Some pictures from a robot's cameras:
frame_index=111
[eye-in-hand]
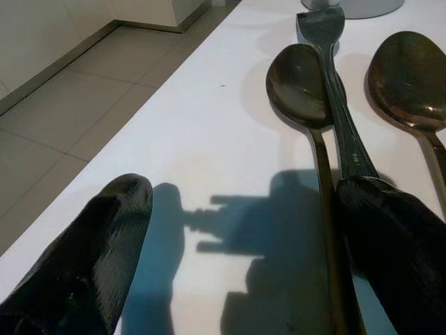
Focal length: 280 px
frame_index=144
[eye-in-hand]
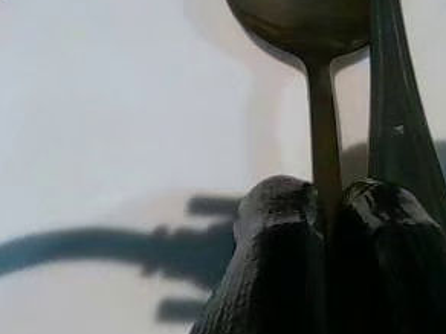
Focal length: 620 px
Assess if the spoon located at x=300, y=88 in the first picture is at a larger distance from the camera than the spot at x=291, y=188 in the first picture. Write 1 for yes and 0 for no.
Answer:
1
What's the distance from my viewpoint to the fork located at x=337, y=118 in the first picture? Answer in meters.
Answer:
Roughly 0.123 m
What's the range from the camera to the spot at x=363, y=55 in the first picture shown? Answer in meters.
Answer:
Roughly 0.156 m
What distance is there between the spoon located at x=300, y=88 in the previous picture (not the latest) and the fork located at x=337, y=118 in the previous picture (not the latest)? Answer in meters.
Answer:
Roughly 0.026 m
